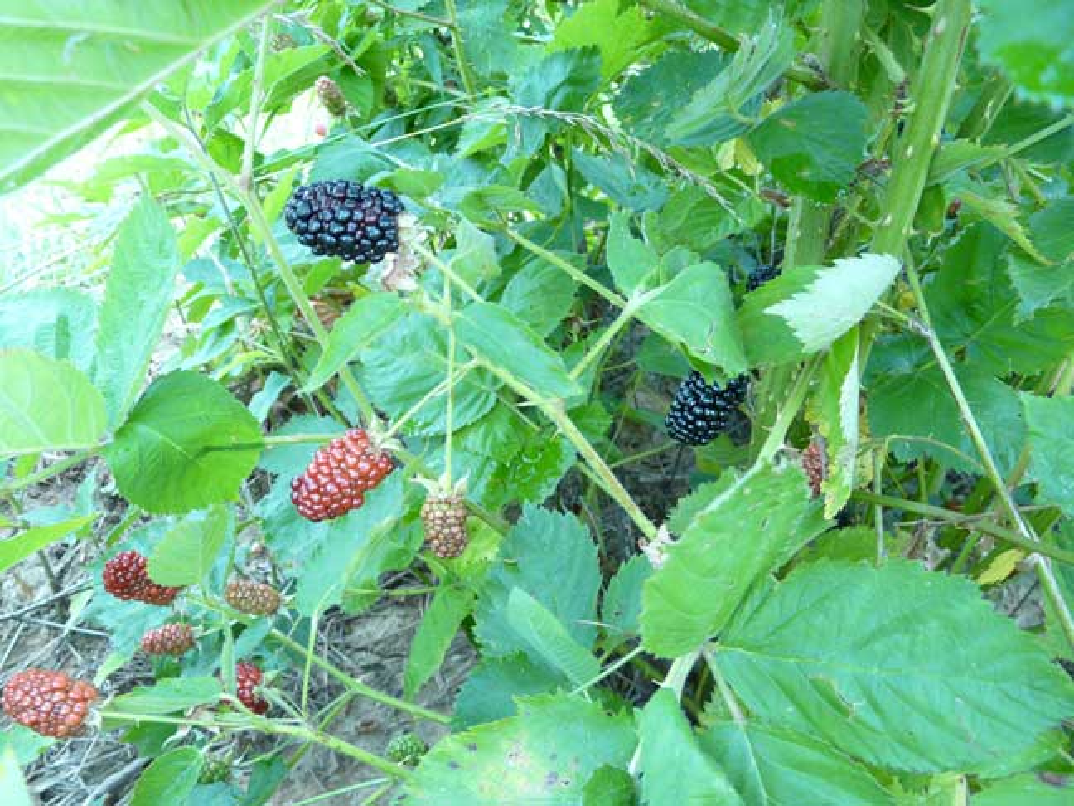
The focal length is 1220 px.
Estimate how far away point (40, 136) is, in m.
0.182
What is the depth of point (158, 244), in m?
0.300
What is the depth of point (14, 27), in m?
0.181
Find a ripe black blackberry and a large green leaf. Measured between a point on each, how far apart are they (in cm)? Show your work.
Ripe black blackberry: at (345, 219), depth ≈ 27.8 cm
Large green leaf: at (133, 296), depth ≈ 29.8 cm
Offset across the image ≈ 5.7 cm
Depth offset = 29.8 − 27.8 = 2.0 cm
Straight-line distance = √(offset across the image² + depth offset²) = √(5.7² + 2.0²) = 6.0 cm
